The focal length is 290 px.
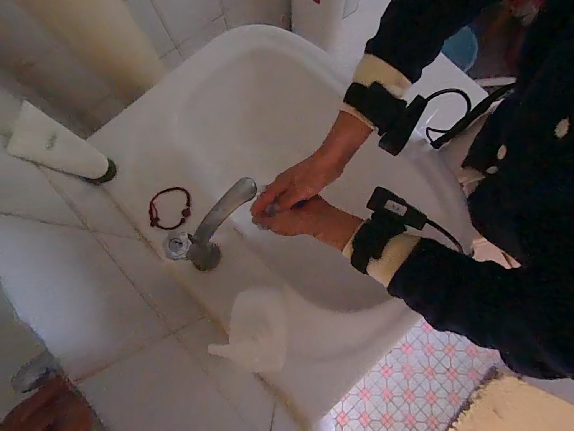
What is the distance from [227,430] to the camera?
0.346 metres

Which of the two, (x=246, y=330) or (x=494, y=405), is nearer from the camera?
(x=246, y=330)

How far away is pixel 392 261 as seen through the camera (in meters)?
0.312

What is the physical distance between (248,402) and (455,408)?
108.0 cm

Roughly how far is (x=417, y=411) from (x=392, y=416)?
0.096 m

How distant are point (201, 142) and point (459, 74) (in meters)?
0.440

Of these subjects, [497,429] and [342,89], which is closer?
[342,89]

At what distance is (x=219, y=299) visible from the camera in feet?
1.396

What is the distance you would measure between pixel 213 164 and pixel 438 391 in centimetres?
117.6

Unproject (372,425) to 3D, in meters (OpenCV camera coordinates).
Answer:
(0.322, 0.787, 1.059)

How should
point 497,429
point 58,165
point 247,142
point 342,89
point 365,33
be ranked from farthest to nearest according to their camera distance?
point 497,429 → point 365,33 → point 247,142 → point 342,89 → point 58,165

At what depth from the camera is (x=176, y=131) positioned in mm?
520

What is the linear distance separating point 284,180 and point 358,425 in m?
1.121

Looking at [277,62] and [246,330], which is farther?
[277,62]

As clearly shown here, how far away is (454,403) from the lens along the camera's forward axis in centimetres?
105.7

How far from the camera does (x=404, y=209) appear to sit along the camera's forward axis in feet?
1.095

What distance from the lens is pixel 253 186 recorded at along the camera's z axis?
36.6 cm

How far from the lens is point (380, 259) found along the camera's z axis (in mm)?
319

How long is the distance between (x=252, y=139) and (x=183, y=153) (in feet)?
0.423

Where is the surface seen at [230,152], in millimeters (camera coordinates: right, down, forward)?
(-107, -120, 548)

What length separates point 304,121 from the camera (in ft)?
1.710

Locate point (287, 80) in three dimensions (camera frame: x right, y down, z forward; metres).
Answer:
(0.002, -0.235, 0.499)

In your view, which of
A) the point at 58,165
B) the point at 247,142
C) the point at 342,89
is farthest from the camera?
the point at 247,142
